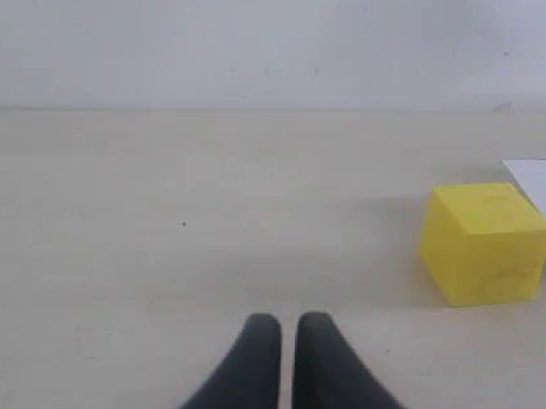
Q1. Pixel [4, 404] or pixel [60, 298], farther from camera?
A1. pixel [60, 298]

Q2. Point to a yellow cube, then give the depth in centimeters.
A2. [487, 244], 38.4 centimetres

